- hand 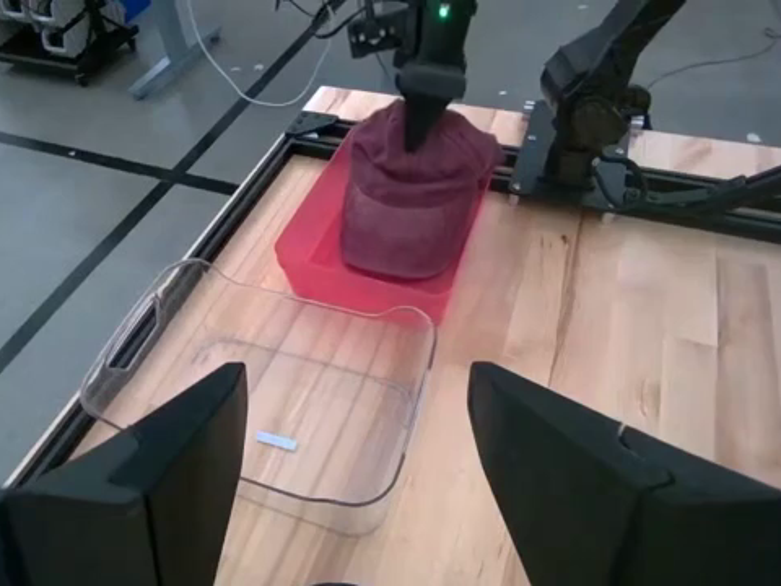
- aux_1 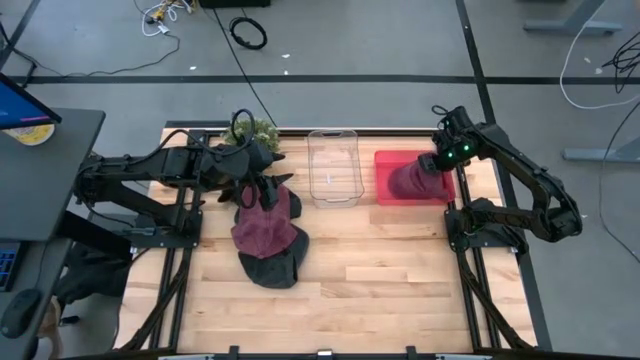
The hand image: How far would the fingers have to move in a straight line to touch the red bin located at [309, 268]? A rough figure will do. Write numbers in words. seventeen inches
